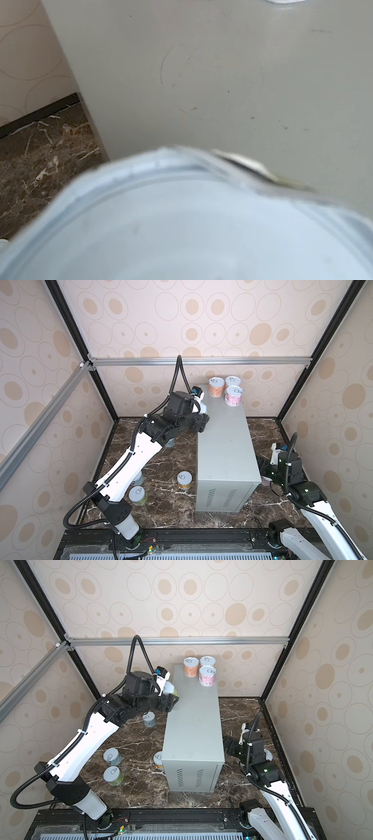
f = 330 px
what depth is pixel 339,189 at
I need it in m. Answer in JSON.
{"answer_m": 0.158}
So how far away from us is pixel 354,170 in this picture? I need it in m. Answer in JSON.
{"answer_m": 0.162}
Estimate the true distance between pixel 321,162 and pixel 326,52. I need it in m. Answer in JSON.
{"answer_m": 0.071}
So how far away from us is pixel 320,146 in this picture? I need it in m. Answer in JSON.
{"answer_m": 0.167}
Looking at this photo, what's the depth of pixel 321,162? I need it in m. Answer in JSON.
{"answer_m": 0.164}
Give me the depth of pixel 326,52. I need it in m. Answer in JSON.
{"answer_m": 0.196}
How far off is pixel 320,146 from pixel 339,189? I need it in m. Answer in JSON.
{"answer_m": 0.021}
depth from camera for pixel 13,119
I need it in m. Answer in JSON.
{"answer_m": 0.600}
